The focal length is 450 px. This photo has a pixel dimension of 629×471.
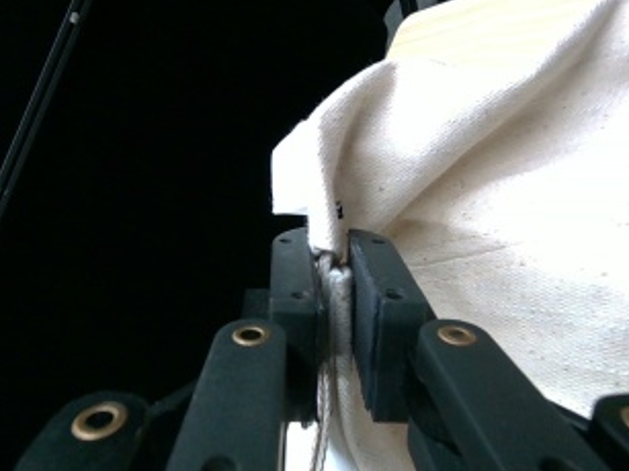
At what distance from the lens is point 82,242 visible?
41.23 inches

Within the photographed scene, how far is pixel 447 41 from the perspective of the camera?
22.38 inches

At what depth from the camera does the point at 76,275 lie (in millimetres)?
1057

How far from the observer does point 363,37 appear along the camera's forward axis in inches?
52.83

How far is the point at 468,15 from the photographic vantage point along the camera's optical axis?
0.56m

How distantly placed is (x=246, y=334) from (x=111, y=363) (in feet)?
4.12

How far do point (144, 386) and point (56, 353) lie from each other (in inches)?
10.20

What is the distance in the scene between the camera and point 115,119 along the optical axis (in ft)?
3.35

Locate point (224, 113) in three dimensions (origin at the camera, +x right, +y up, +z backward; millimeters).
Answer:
(-238, 320, -1158)

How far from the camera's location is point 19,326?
1016 mm

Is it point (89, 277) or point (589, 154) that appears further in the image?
point (89, 277)

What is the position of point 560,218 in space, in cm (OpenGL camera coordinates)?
(8.8, 0.6, -16.4)

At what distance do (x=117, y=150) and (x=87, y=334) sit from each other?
477 mm

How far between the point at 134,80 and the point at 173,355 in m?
0.74

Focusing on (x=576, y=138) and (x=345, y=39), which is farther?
(x=345, y=39)

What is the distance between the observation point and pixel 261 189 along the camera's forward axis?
126.1 cm

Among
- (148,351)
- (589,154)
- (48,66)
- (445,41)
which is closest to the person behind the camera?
(589,154)

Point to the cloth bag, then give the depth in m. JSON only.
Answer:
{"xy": [552, 216], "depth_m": 0.165}
